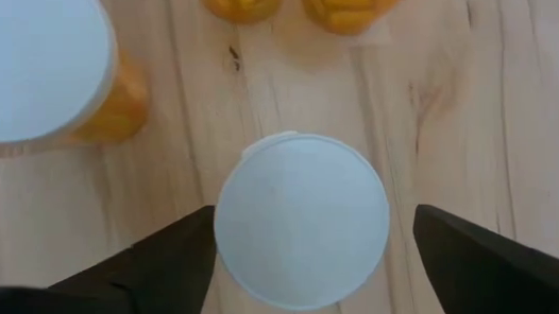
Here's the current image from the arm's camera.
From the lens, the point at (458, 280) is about 81 millimetres away.
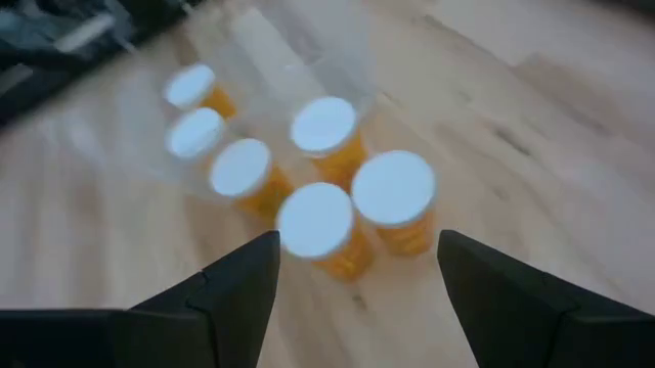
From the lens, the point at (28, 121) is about 505 millimetres away.
